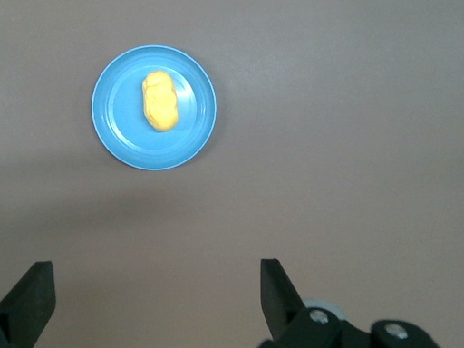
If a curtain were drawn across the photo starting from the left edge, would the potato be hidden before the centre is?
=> yes
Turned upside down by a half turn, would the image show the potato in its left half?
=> no
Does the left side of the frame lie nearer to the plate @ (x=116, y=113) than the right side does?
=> yes
